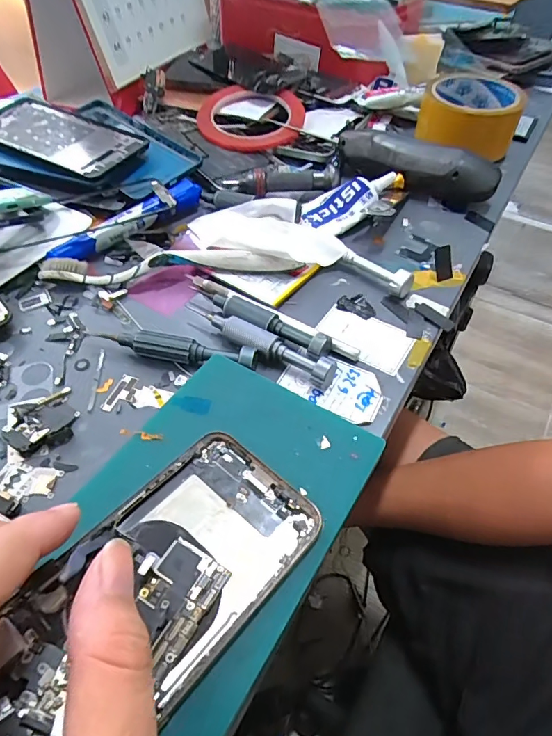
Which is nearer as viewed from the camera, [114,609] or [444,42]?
[114,609]

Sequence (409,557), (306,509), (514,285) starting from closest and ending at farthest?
(306,509) → (409,557) → (514,285)

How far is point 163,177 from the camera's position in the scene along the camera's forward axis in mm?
394

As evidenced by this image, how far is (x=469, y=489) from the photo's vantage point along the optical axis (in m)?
0.432

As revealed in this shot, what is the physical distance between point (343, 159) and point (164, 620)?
402 mm

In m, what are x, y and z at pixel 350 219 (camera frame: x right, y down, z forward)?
(0.060, -0.119, 0.371)

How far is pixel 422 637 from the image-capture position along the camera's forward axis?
462 mm

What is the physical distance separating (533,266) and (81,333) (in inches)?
64.21

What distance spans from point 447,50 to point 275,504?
0.632 metres

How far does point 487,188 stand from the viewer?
38.8 cm

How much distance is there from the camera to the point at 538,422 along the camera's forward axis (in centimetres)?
113.5

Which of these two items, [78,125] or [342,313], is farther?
[78,125]

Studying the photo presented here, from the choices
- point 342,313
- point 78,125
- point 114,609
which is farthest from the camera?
point 78,125

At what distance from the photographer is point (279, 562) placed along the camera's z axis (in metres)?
0.190

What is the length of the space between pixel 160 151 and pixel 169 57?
192 millimetres

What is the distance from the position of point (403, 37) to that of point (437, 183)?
246 mm

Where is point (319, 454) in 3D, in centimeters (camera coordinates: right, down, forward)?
(2.1, 4.2, 22.4)

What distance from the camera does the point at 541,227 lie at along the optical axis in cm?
169.4

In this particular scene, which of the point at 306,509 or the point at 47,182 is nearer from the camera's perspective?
the point at 306,509

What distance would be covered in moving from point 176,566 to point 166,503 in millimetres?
29

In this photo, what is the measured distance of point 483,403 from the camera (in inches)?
46.31

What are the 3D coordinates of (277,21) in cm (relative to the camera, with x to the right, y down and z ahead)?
(0.2, -42.0, 56.1)

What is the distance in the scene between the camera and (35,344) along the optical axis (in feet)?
0.944
